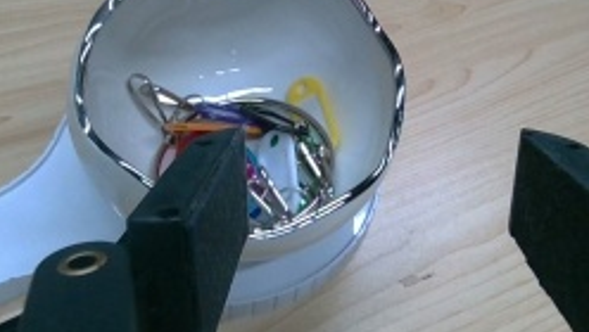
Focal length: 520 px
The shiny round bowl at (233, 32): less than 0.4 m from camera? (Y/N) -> Y
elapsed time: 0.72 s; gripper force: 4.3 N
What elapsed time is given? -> The elapsed time given is 0.72 s.
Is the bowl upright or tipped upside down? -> The bowl is upright, with its open side facing up.
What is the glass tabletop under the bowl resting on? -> The tabletop looks like wood, not glass.
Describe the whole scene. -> A pale bowl with a shiny silver rim sits on a light wood-patterned surface, holding a jumble of small colorful items and metal clips or rings. A white object lies beneath and beside the bowl. Two dark gripper jaws reach into view, one in front of the bowl and the other at the right edge.
